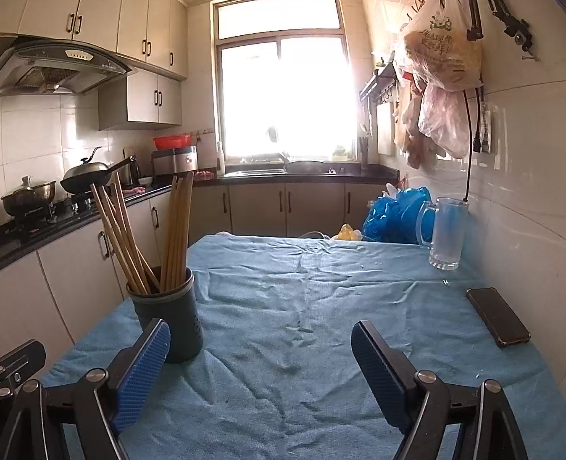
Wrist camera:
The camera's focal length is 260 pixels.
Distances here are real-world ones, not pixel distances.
| spatial distance the spot at pixel (314, 437) to the spot at pixel (119, 274) | 122.8 cm |
| camera range to the spot at pixel (119, 274) | 107.6 cm |
| the spot at pixel (241, 371) or the spot at pixel (301, 321) nearer camera | The spot at pixel (241, 371) |
| nearer to lens (the spot at pixel (372, 413) / the spot at pixel (278, 384)) | The spot at pixel (372, 413) |
| foreground pick, the spot at pixel (314, 437) vs the spot at pixel (220, 85) | The spot at pixel (314, 437) |
| the spot at pixel (301, 321) ↔ the spot at pixel (241, 371) distance | 12.1 cm |
